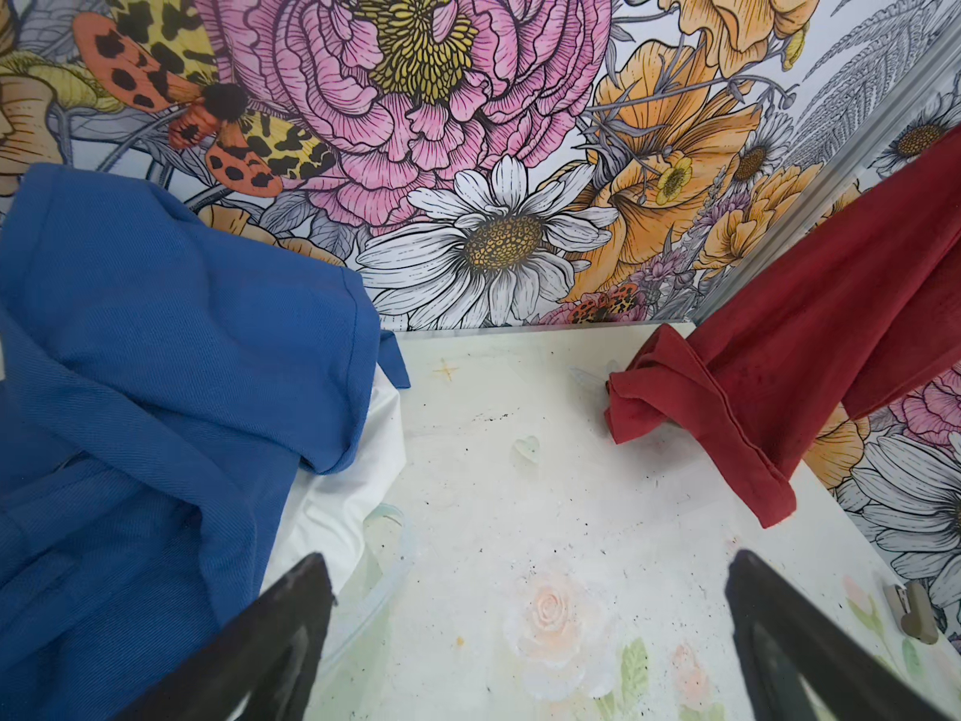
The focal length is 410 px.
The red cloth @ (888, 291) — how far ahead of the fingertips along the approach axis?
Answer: 23.2 centimetres
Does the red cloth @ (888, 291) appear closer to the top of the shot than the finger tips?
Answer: yes
